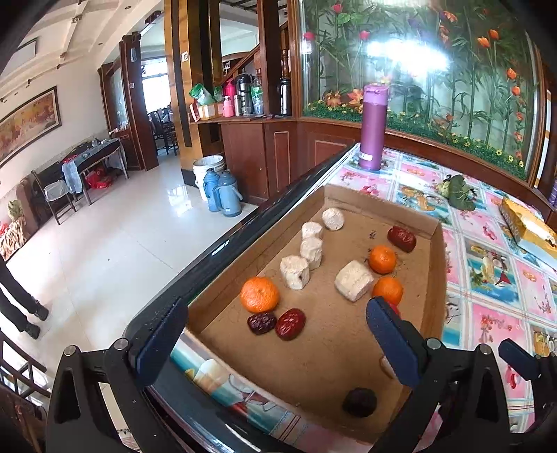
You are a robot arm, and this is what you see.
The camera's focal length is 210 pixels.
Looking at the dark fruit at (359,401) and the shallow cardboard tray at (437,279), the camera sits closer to the dark fruit.
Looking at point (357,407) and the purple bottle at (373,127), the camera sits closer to point (357,407).
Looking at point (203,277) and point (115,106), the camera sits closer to point (203,277).
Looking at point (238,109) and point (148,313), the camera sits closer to point (148,313).
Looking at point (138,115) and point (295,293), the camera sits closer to point (295,293).
